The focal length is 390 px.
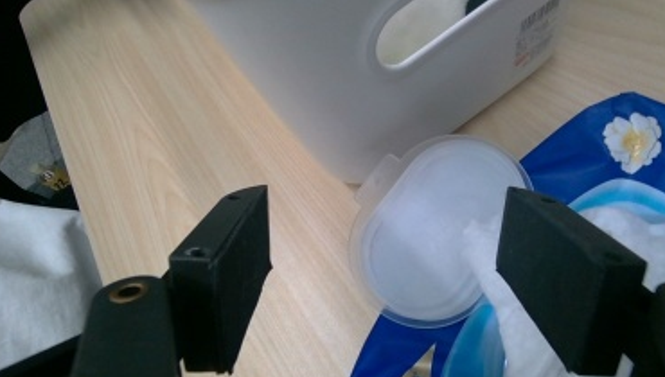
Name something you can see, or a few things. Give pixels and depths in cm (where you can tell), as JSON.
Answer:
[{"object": "basket", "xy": [326, 83], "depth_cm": 14.6}, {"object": "panda", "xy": [425, 22]}]

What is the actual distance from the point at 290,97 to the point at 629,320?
126 millimetres

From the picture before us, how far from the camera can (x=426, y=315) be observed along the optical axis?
0.161 meters

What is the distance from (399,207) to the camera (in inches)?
6.81

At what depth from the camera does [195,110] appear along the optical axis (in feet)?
1.053

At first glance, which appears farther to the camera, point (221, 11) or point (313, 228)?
point (313, 228)

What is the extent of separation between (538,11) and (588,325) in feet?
0.529

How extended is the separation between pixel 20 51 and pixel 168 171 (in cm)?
118.5

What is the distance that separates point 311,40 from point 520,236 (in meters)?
0.086

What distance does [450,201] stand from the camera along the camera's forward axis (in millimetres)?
170

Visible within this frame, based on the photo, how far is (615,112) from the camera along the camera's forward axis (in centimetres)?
15.2

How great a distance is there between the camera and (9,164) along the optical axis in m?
1.555

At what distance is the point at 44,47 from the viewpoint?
0.457m

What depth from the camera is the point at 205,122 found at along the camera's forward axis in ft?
1.015

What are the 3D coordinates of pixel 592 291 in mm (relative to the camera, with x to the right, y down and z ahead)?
(46, 18, 67)

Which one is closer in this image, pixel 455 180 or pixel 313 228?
pixel 455 180

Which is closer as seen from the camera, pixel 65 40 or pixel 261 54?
pixel 261 54

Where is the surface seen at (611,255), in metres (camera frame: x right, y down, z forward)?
(0.049, 0.012, 0.067)
